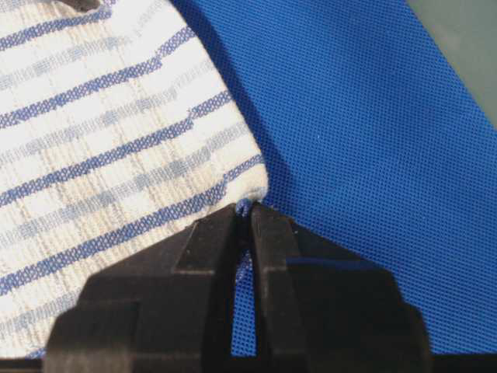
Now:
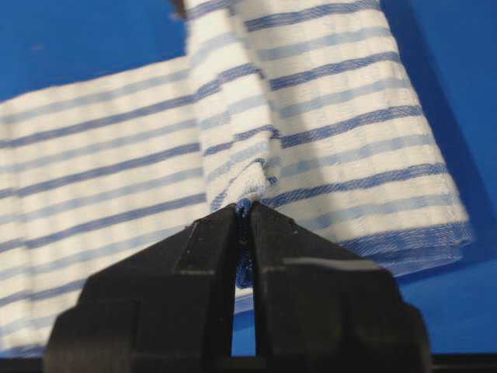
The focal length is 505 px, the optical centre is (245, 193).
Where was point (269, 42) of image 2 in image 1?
out of view
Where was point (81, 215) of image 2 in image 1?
out of view
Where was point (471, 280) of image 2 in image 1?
out of view
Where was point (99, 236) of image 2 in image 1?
out of view
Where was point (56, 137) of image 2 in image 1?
out of view
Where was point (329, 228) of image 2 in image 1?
out of view
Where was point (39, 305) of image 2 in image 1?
out of view
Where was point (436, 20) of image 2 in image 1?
out of view
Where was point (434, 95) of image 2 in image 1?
out of view
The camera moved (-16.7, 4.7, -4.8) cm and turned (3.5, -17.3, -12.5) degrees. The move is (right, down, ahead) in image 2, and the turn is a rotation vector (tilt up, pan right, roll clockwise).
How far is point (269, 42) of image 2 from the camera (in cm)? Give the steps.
Same point in image 1: out of view, so can't triangulate
Depth by eye ≈ 25.6 cm
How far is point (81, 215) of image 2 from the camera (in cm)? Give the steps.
Same point in image 1: out of view, so can't triangulate
Depth by eye ≈ 25.0 cm
